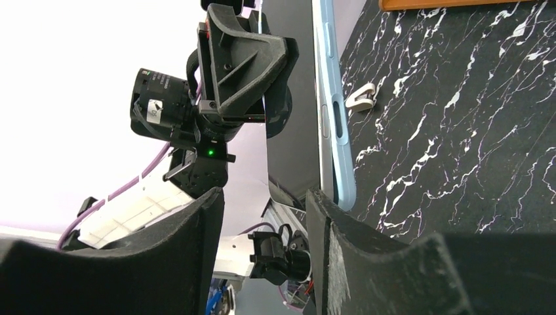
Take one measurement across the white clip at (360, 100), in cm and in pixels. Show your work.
Actual size ≈ 4.7 cm
Edges: (360, 88), (360, 111)
Size in pixels = 111 − 88 = 23 px
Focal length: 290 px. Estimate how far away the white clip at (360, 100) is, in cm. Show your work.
Depth = focal length × actual size / size in pixels = 290 × 4.7 / 23 = 59.3 cm
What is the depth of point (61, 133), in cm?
63.3
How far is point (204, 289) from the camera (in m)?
0.11
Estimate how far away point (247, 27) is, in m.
0.25
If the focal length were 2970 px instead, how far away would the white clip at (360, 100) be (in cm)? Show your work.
Depth = focal length × actual size / size in pixels = 2970 × 4.7 / 23 = 606.9 cm
